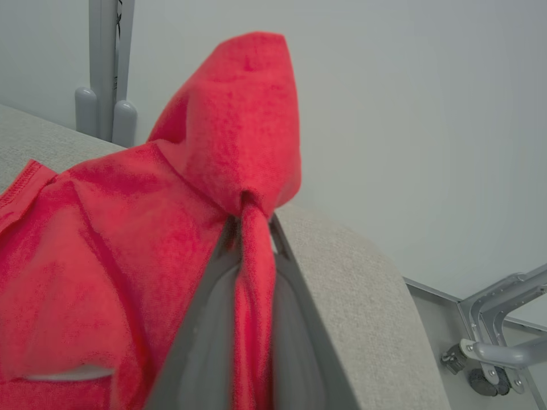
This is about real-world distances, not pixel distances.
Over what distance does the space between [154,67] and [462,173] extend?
1.937 feet

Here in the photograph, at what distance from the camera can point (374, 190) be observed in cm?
59.2

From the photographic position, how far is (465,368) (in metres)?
0.682

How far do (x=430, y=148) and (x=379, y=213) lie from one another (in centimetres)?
17.7

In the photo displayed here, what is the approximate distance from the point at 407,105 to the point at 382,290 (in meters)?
0.328

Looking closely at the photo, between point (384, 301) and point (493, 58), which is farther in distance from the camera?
point (493, 58)

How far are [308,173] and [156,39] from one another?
35.2cm

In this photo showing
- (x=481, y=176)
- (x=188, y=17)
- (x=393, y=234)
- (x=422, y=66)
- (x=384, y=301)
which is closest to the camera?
(x=384, y=301)

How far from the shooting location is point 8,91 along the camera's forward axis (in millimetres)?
465

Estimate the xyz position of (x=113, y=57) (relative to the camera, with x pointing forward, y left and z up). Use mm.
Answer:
(434, 263, 243)

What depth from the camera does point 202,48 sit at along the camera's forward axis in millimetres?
415

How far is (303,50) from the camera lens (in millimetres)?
413

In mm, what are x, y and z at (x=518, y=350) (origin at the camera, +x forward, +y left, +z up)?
(606, -527, -314)

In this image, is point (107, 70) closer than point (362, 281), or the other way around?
point (362, 281)

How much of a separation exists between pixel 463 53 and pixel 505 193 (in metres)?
0.324

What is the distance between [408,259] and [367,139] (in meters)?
0.401

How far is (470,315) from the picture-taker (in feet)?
2.448

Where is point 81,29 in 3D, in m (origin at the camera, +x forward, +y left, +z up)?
(0.397, 0.296, 0.270)

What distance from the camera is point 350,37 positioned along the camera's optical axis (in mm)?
398

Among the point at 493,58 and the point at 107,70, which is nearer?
the point at 493,58

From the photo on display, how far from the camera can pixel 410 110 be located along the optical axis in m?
0.470

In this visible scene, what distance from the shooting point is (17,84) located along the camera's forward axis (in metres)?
0.456

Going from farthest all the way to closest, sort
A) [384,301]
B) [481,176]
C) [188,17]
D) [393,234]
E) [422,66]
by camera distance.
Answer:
[393,234], [481,176], [422,66], [188,17], [384,301]
